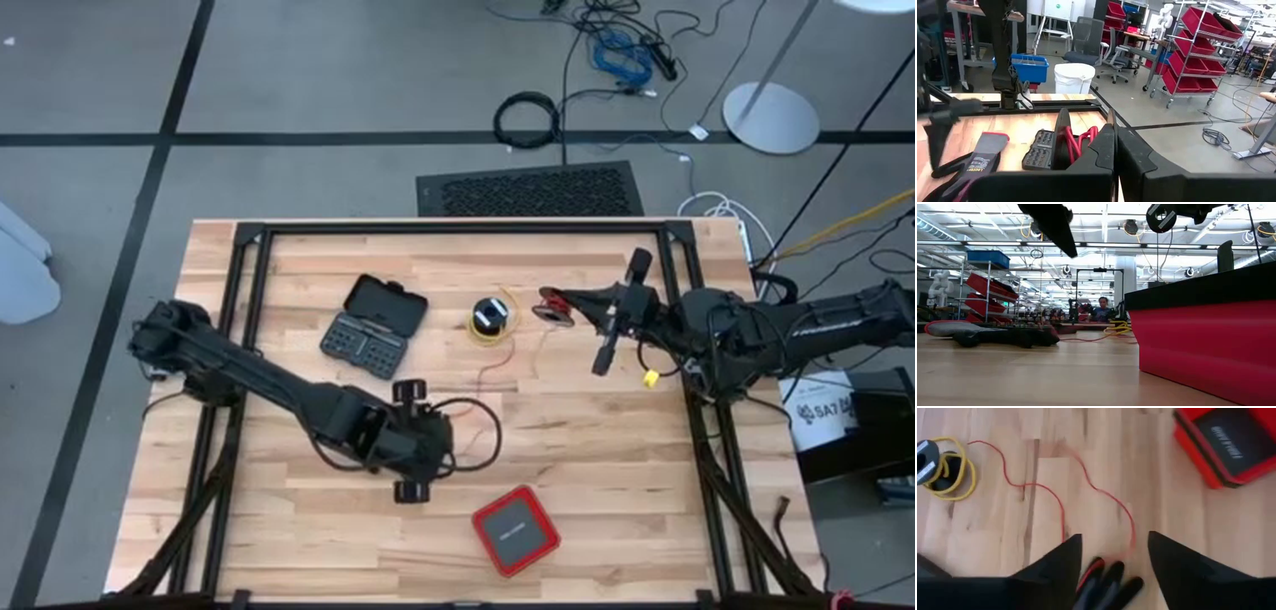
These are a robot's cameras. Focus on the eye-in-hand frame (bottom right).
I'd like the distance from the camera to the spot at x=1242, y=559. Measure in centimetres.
Approx. 21.0 cm.
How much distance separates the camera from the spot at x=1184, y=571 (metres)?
Approx. 0.068 m.
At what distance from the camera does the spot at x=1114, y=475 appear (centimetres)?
Approx. 24.7 cm.
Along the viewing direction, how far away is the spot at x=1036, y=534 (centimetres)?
Approx. 24.8 cm.
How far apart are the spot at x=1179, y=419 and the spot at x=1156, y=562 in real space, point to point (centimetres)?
Approx. 17.2 cm.
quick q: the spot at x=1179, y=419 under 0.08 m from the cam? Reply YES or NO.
NO.
